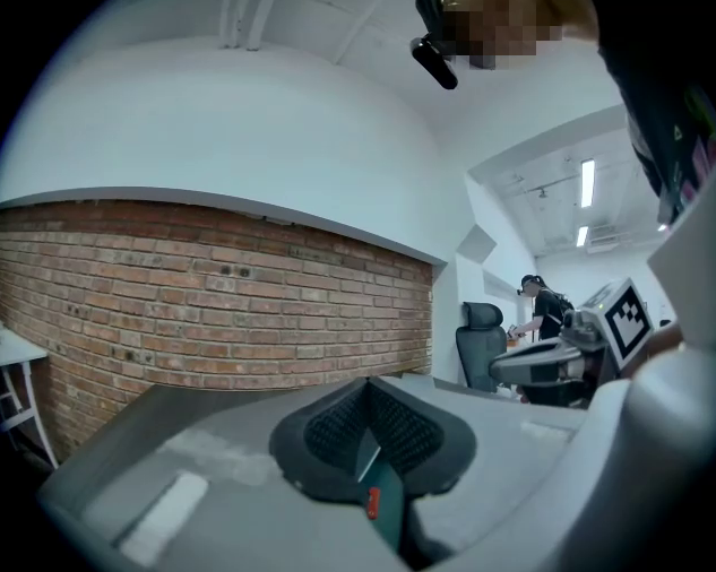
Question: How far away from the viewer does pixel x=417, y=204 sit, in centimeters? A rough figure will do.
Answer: 89 centimeters

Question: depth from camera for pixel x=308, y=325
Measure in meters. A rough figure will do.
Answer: 0.66 meters

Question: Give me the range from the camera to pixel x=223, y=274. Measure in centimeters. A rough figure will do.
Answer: 52 centimeters

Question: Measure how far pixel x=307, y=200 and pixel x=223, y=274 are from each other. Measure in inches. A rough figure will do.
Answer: 16 inches

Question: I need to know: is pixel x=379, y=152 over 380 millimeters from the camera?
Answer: yes

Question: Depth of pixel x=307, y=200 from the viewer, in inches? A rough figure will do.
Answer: 23 inches

